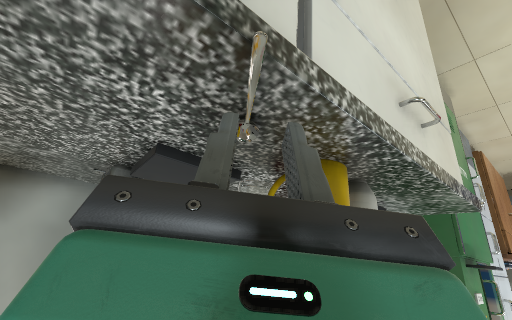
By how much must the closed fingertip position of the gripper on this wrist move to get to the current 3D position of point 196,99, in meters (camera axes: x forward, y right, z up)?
(0.057, -0.059, 0.036)

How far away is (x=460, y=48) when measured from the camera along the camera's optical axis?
1137 mm

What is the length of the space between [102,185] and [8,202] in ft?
2.099

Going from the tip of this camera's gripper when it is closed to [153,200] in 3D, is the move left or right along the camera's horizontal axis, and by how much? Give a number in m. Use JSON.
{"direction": "left", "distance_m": 0.034}

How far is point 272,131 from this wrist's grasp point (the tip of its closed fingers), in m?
0.102

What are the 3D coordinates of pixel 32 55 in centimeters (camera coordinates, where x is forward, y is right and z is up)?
(18.6, -17.6, 8.2)

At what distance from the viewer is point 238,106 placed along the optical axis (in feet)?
0.739

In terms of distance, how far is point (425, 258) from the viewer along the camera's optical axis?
2.76 inches

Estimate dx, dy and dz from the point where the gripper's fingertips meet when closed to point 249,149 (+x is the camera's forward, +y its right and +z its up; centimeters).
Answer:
(15.1, -1.2, -0.7)

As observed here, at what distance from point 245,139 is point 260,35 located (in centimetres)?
13.6

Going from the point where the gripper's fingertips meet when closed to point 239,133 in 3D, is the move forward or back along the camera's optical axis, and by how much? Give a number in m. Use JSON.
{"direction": "forward", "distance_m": 0.100}

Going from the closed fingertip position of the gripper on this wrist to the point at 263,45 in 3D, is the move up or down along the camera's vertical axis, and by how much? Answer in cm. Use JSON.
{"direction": "up", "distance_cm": 5.4}

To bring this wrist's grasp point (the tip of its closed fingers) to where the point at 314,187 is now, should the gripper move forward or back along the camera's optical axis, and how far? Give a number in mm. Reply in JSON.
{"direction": "back", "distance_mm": 57}

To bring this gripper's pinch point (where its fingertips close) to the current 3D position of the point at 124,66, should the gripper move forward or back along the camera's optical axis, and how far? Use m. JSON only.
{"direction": "forward", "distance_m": 0.025}

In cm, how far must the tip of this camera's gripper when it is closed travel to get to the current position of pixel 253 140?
12.6

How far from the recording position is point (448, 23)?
1029 millimetres

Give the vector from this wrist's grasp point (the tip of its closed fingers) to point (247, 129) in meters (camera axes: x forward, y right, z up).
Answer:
(0.096, -0.013, 0.013)

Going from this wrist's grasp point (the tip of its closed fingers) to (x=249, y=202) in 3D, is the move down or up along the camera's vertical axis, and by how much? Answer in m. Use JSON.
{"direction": "down", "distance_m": 0.035}

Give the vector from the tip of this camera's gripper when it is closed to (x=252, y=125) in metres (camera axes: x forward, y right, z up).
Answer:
(0.085, -0.007, 0.016)
